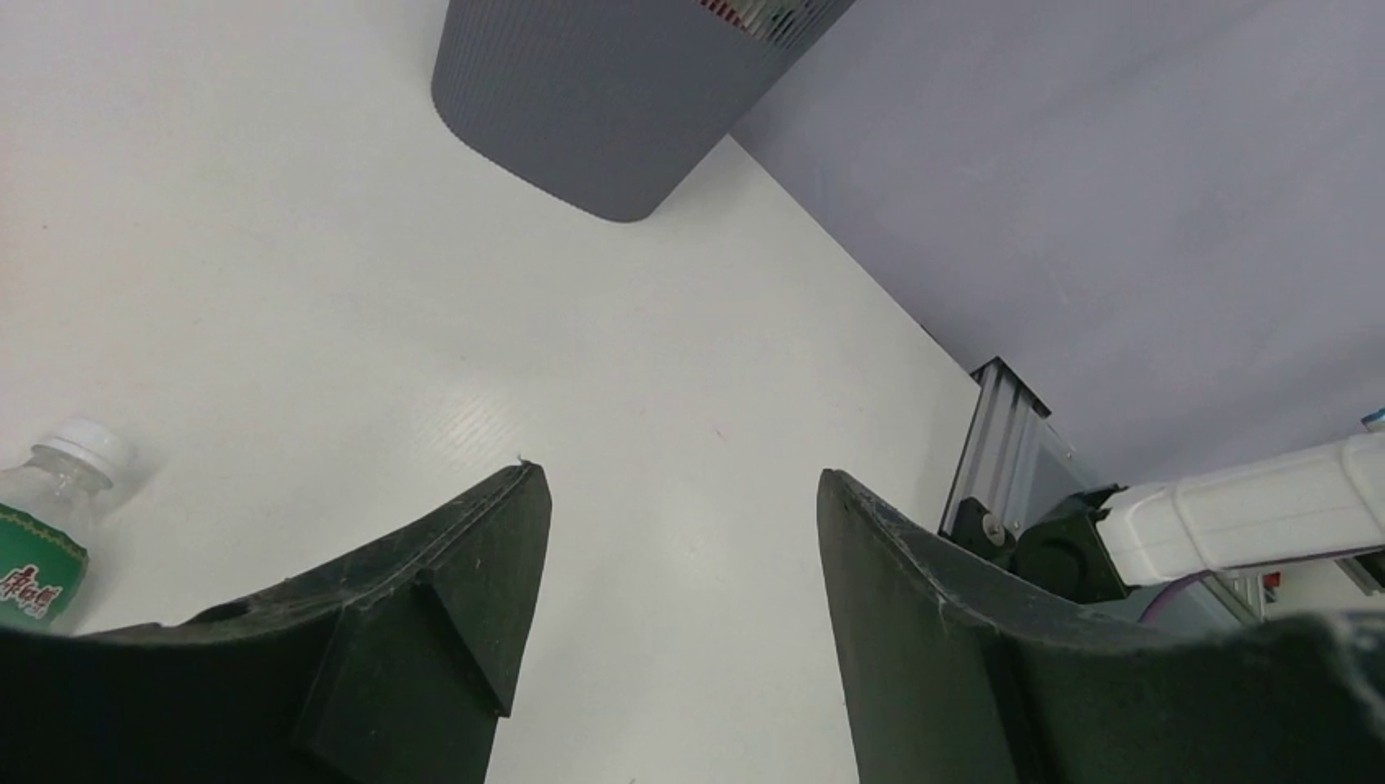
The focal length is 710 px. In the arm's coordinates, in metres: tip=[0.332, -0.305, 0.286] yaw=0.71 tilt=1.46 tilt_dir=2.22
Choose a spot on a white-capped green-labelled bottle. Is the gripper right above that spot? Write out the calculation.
White-capped green-labelled bottle: pixel (84, 456)
Where the gripper would land: (406, 680)
Error right in the picture ~ -0.151 m
Error up in the picture ~ 0.062 m
Picture right, in the arm's axes = (cos(yaw), sin(yaw)) = (cos(0.71), sin(0.71)) = (0.758, 0.652)
Picture up, in the arm's axes = (-sin(yaw), cos(yaw)) = (-0.652, 0.758)
Move = error right * picture right + error up * picture up = -0.151 * (0.758, 0.652) + 0.062 * (-0.652, 0.758) = (-0.155, -0.051) m
Goal = tip + move = (0.332, -0.305) + (-0.155, -0.051) = (0.177, -0.356) m
Distance to move = sqrt((-0.155)**2 + (-0.051)**2) = 0.163 m
Lined up (within 0.02 m)? 0.163 >= 0.02, so no
